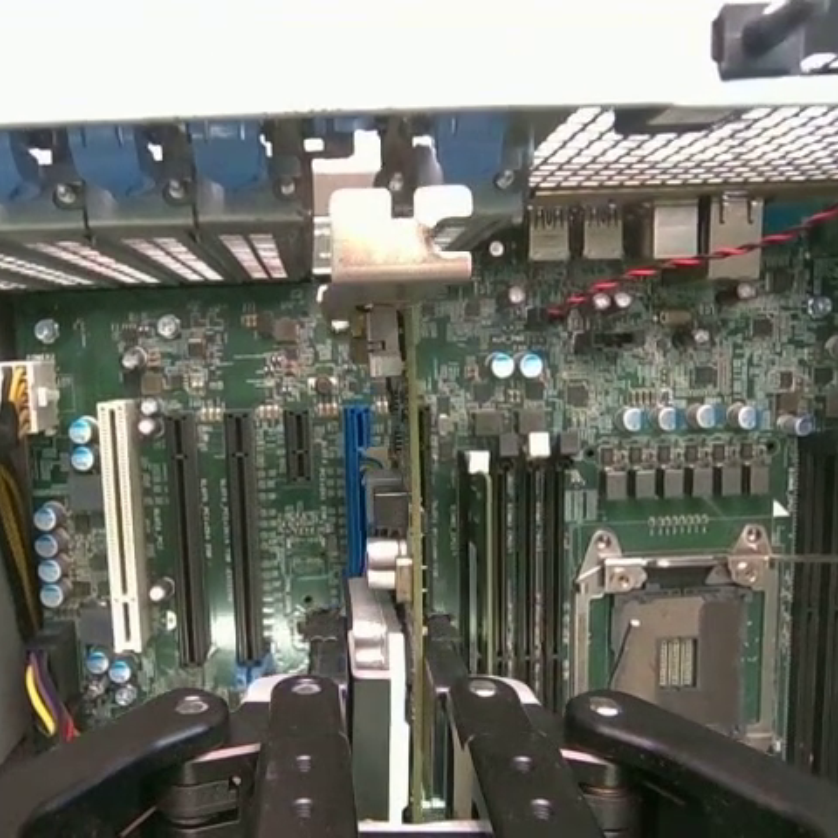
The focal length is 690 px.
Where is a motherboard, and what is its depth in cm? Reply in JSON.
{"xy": [611, 440], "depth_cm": 24.4}
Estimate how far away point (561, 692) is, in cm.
25.2
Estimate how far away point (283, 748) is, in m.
0.088
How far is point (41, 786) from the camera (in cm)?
8.1
